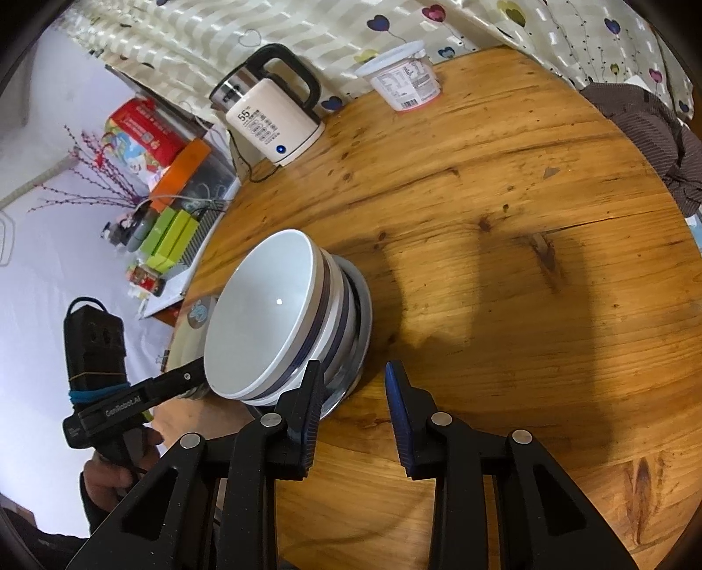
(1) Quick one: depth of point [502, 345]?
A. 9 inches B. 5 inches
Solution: B.
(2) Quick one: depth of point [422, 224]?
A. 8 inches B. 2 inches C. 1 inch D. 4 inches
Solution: A.
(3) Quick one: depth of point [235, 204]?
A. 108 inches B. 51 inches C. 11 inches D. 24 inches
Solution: D.
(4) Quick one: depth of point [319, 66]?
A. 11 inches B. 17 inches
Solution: B.
